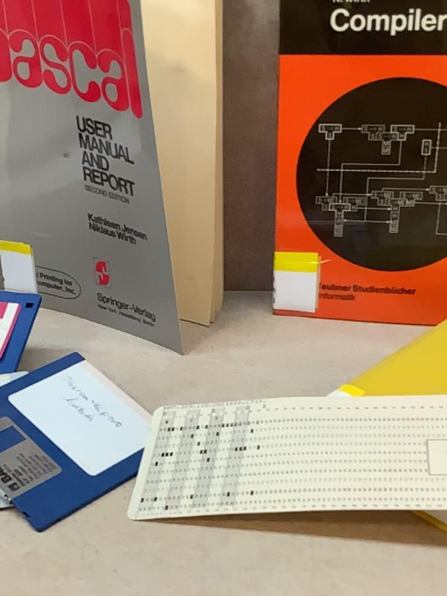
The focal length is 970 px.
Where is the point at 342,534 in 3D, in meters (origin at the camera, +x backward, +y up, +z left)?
(-0.44, -0.11, -0.05)

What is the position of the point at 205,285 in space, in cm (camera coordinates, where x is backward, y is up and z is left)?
(-62, 1, 1)

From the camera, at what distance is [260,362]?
57 cm

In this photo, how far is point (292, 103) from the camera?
59 cm

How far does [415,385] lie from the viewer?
19.8 inches

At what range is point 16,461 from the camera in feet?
1.53

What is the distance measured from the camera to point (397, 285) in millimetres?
620

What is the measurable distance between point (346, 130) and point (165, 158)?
12 cm

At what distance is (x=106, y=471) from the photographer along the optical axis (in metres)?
0.47

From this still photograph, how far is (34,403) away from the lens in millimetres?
501

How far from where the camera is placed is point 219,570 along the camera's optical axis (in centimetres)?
42

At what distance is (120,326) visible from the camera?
607 mm

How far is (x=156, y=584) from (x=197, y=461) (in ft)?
0.26

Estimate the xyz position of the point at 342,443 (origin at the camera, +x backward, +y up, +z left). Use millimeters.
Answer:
(-463, -70, -57)
